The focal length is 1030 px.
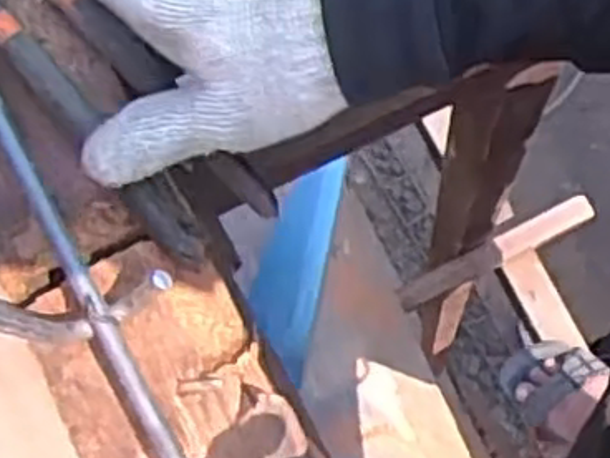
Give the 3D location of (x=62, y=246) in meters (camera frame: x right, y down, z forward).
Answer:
(-0.092, 0.007, 0.408)

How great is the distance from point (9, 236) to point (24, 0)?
0.339 feet

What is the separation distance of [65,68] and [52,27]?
0.018 metres

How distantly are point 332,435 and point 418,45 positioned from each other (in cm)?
87.9

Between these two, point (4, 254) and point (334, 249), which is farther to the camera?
point (334, 249)

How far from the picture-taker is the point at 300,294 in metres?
1.274

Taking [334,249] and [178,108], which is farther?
[334,249]

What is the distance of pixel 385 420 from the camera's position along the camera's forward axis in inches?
48.83

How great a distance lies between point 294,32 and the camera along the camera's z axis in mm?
367

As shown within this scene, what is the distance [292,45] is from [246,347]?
144 mm

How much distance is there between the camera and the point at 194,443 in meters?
0.409

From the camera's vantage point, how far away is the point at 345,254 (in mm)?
1330

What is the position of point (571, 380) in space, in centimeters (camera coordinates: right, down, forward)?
(33.1, 18.9, 125.7)

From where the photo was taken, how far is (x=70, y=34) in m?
0.460

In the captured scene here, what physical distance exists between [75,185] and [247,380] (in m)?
0.109

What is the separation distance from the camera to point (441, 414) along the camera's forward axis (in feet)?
4.035

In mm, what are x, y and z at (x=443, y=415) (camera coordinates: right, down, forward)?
(167, 225, 1230)

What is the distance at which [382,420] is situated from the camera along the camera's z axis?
1242 millimetres

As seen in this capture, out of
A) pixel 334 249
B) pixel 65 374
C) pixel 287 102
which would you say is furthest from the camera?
pixel 334 249

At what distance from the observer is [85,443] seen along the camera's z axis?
0.416 meters

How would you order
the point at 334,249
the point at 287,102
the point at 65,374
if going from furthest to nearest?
the point at 334,249
the point at 65,374
the point at 287,102

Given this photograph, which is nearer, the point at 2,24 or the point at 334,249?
the point at 2,24

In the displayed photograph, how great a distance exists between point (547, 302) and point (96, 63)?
0.961 meters
